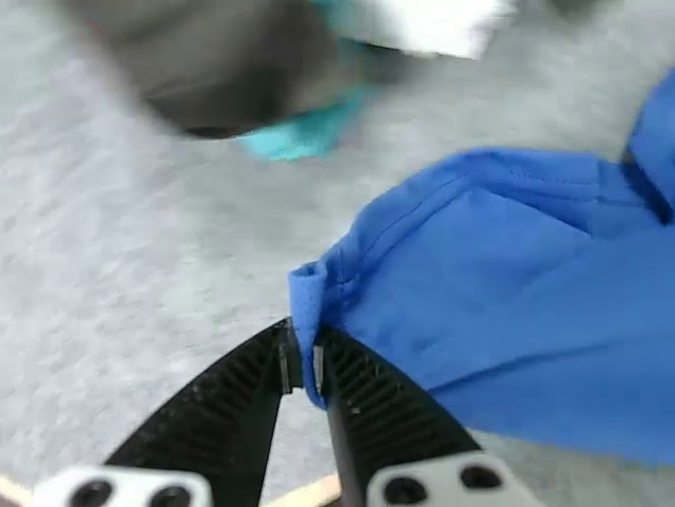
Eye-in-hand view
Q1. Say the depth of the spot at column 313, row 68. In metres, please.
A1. 0.157

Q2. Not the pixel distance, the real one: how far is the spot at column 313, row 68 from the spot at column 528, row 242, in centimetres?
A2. 10.2

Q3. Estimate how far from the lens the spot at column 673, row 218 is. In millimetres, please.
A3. 180

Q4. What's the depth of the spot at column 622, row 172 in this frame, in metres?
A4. 0.186

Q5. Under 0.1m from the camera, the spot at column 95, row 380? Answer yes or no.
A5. no

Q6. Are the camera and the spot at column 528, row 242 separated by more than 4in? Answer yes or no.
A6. yes

